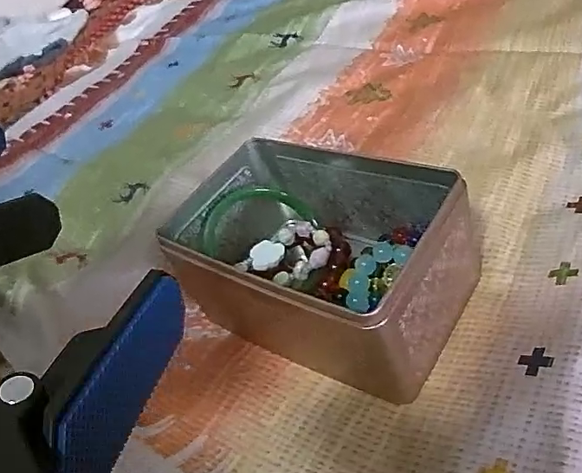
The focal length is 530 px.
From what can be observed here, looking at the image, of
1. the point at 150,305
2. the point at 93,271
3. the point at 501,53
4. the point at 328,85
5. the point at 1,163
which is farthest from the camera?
the point at 1,163

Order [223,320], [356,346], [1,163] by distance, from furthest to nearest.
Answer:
1. [1,163]
2. [223,320]
3. [356,346]

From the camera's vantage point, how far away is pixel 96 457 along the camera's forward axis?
82 millimetres

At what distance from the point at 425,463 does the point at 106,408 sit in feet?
0.542

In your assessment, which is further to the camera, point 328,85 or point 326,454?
point 328,85

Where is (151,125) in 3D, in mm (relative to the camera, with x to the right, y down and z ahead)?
(-139, -104, 506)

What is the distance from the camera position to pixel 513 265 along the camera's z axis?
0.890ft

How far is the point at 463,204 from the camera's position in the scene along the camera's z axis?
0.777 ft

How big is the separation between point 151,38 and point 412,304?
0.608m

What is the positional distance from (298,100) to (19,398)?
402 millimetres

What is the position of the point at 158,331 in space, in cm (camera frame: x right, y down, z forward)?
(-2.8, 2.0, 10.7)

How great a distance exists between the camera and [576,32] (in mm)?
388

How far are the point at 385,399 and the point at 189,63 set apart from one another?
46.3 centimetres

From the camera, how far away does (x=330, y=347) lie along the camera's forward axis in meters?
0.232

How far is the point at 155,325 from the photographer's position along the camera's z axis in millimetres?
106

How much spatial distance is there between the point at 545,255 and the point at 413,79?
0.719 feet

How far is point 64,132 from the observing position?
22.12 inches

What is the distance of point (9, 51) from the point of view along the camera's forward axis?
76.5 cm

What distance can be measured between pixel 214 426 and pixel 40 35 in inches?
30.38

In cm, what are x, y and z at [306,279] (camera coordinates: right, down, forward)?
(0.8, 2.5, 31.1)

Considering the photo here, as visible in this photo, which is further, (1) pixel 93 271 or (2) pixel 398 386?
(1) pixel 93 271

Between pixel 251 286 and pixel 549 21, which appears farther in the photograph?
pixel 549 21

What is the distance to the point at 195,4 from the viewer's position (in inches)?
28.64
